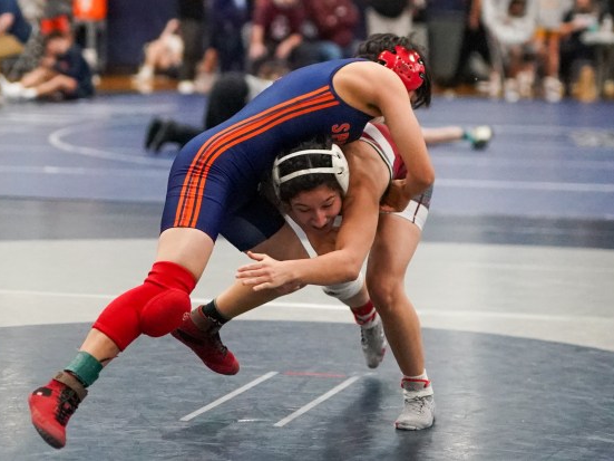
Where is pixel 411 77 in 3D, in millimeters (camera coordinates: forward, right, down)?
(4049, 298, -434)

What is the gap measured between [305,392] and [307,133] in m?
0.92

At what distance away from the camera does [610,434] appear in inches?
154

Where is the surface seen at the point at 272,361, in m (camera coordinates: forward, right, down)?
(4.77, -0.12, 0.44)

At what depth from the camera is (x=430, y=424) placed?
399 cm

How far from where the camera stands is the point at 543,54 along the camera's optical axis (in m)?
18.1

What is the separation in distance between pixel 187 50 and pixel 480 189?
1076 centimetres

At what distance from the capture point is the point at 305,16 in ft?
52.5

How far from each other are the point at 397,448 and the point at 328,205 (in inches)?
26.2

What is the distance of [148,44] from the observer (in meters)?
21.8

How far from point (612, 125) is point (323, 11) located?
372 cm

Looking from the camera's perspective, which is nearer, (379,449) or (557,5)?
(379,449)

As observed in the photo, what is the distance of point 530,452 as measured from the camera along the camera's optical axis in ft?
12.3

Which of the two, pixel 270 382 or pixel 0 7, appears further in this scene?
pixel 0 7

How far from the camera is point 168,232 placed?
3685mm

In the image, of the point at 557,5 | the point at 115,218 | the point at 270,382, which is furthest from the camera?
the point at 557,5

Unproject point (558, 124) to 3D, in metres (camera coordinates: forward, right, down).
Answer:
(14.35, 2.54, -1.07)

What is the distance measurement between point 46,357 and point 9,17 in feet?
39.0

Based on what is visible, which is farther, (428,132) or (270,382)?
(428,132)

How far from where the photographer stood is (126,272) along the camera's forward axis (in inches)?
251

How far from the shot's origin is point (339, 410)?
415 cm

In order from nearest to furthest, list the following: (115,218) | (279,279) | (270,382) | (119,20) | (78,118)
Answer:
(279,279), (270,382), (115,218), (78,118), (119,20)

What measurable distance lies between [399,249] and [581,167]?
7.15 m
